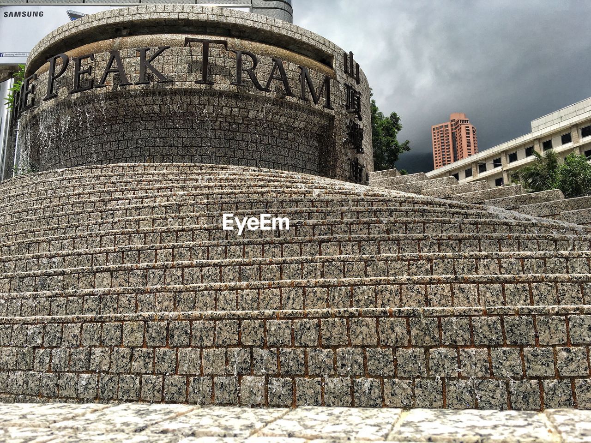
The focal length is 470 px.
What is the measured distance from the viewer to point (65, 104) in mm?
14078

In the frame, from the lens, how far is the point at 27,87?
15258 millimetres

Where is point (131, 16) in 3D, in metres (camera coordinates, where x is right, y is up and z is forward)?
(-5.00, 6.25, 14.29)

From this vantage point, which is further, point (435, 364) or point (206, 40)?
point (206, 40)

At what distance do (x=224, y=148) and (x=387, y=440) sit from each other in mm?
12218

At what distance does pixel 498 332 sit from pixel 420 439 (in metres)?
1.41

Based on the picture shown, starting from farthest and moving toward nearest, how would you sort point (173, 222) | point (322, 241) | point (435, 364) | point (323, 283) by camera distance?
point (173, 222), point (322, 241), point (323, 283), point (435, 364)

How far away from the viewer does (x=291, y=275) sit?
4891 millimetres

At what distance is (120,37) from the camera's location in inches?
576

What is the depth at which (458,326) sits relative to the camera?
3.51 m

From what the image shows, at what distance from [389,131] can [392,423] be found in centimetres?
2586

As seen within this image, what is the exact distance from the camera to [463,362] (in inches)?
134

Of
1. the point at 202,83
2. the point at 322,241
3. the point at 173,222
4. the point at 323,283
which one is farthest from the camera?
the point at 202,83

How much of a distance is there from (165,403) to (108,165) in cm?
827

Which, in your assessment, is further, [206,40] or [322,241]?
[206,40]

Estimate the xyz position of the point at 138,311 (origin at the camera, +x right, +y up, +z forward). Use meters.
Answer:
(-1.53, -0.88, 4.57)

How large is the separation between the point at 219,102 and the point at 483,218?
879 centimetres

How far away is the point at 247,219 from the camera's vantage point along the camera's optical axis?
21.3ft

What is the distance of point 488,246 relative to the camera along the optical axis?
548 cm

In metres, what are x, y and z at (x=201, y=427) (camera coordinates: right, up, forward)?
(-0.55, -1.20, 2.74)

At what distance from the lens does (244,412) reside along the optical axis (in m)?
3.27

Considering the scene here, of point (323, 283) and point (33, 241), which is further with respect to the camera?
point (33, 241)

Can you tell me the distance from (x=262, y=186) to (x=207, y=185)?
1.06 m
